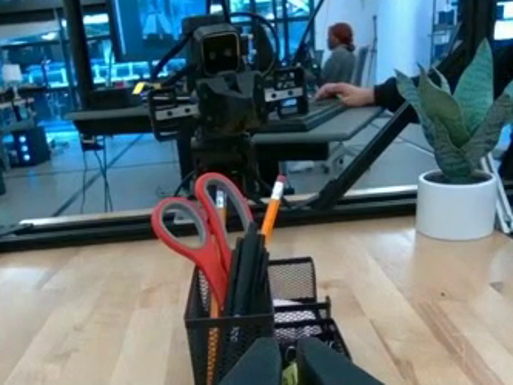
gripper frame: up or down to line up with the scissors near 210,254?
down

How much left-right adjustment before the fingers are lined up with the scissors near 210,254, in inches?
1.2 left

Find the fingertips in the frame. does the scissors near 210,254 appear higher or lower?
Higher.

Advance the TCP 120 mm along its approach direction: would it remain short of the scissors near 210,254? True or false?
True.

